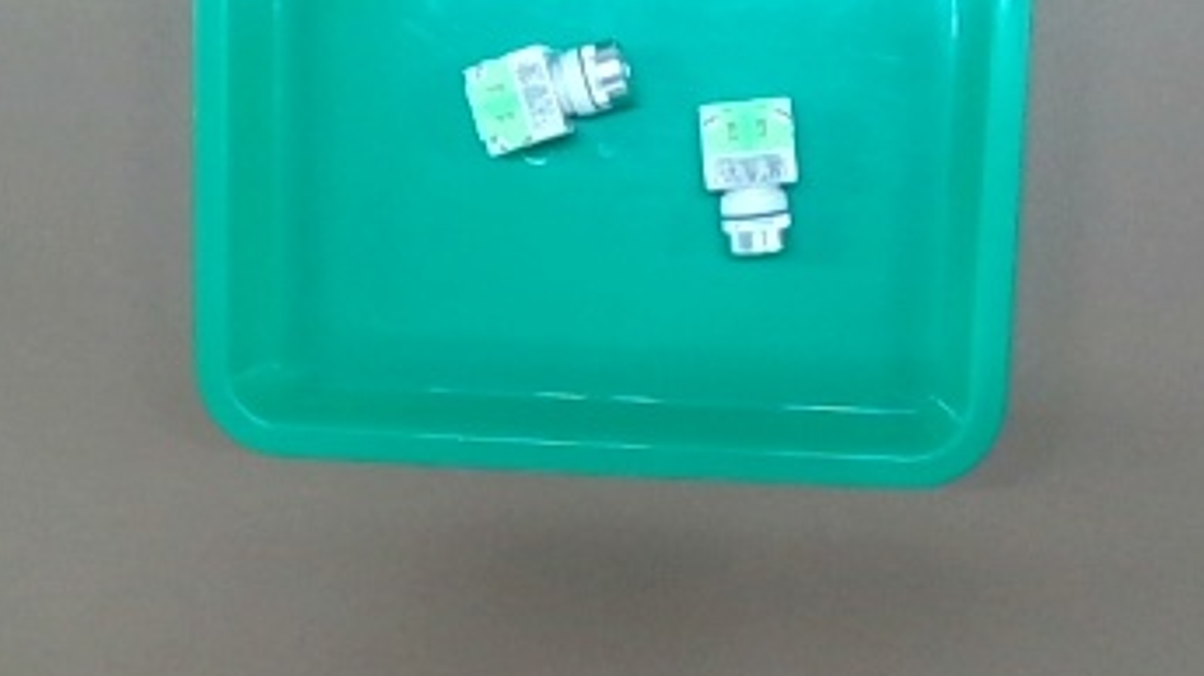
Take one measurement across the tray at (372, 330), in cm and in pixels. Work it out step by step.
Real span: about 33.3 cm
Edges: (194, 124), (1023, 160)
Span in the image = sqrt((1023 - 194)^2 + (160 - 124)^2) = 830 px
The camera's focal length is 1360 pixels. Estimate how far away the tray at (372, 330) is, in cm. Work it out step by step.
Distance = focal length * real span / span in the image = 1360 * 33.3 / 830 = 54.6 cm
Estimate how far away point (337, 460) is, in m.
0.59
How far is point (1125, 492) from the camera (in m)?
0.57
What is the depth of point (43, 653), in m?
0.61
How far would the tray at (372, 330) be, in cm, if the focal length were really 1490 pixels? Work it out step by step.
Distance = focal length * real span / span in the image = 1490 * 33.3 / 830 = 59.8 cm
